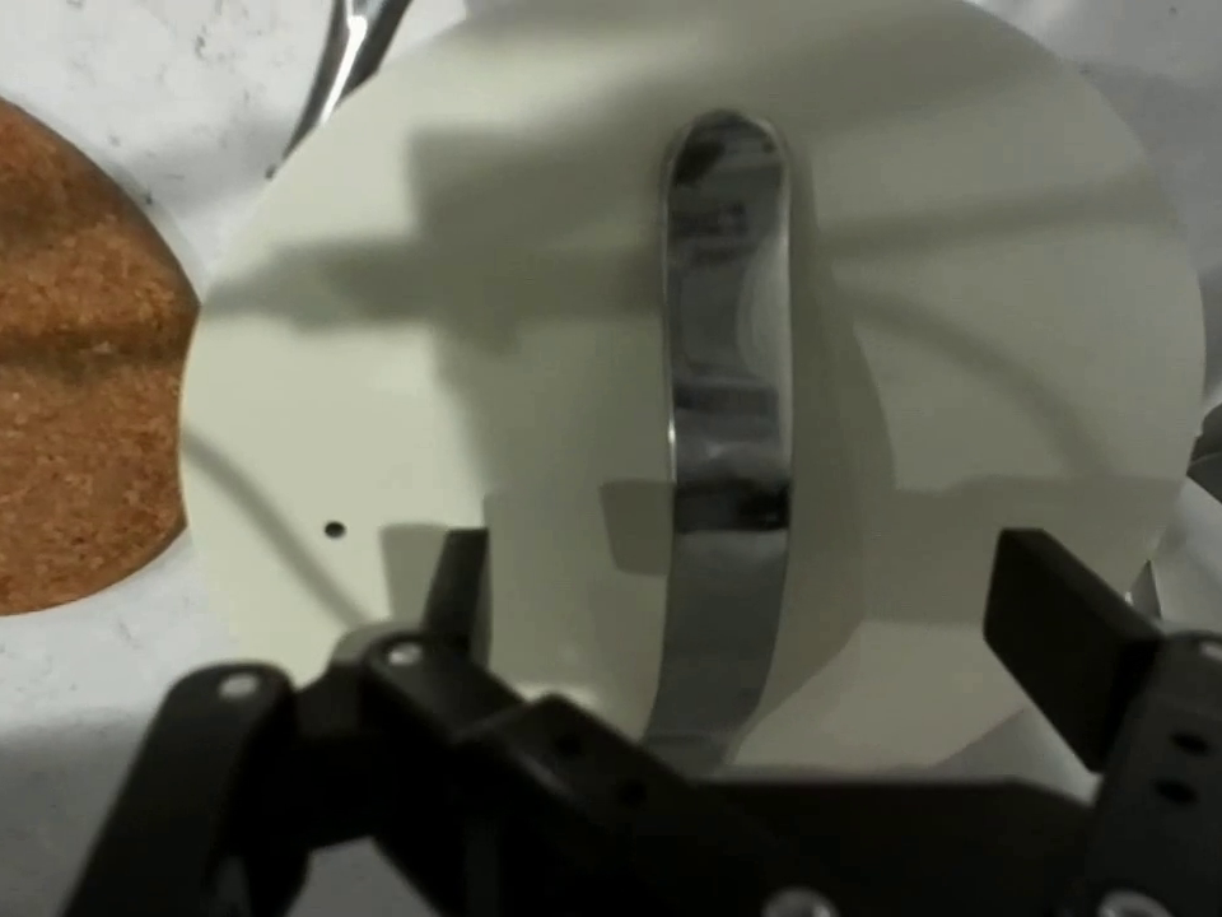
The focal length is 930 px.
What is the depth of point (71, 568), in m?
0.304
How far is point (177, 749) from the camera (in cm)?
9.7
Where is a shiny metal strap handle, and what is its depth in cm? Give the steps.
Pixel: (730, 343)
Endpoints: (674, 439), (786, 443)
Apparent size = √((786 - 674)² + (443 - 439)²) = 112 px
Real size ≈ 1.8 cm
Depth = focal length × real size / apparent size = 930 × 1.8 / 112 = 14.9 cm
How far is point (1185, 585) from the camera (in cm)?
30.1
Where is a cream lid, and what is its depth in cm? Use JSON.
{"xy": [528, 420], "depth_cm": 17.4}
